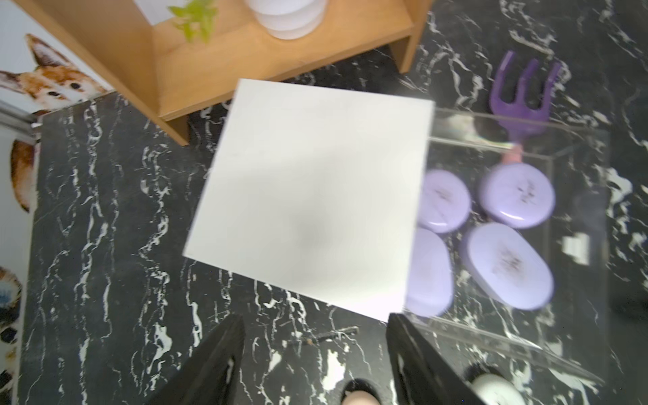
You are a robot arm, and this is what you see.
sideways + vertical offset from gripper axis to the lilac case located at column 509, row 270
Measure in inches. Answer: 5.3 to the right, then 1.0 down
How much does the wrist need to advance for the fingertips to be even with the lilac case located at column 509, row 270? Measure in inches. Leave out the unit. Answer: 2.3
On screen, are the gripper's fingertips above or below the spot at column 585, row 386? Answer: above
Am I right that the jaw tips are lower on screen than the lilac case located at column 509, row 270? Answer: yes
